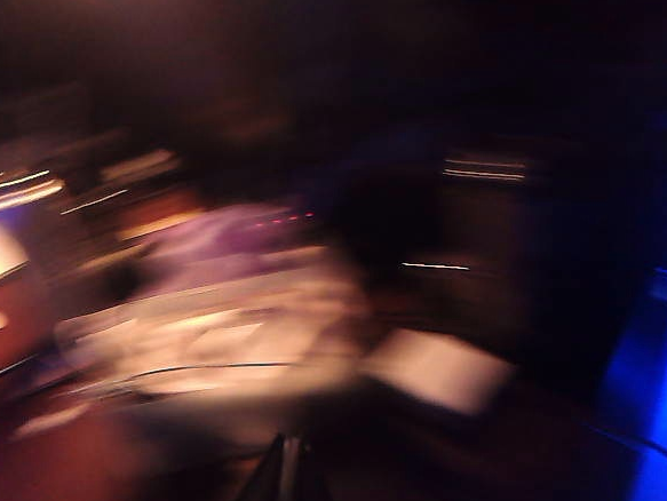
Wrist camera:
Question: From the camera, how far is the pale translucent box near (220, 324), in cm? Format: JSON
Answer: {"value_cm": 51.2}

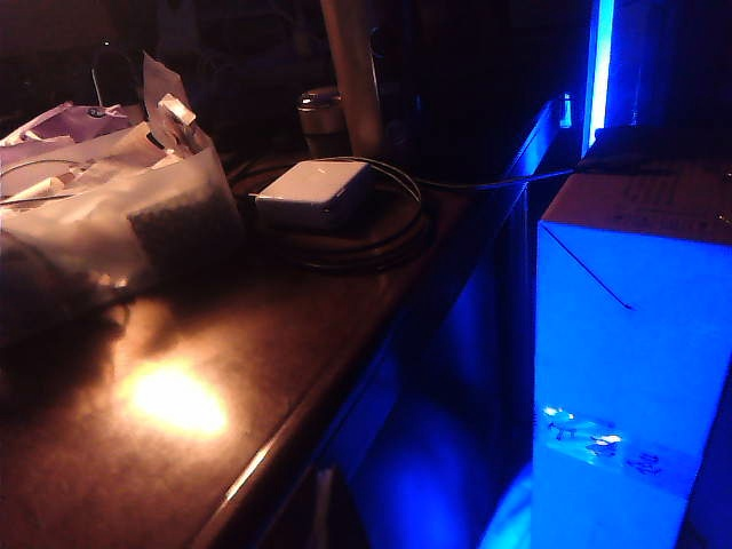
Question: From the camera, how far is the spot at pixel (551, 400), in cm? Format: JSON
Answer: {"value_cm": 38.8}

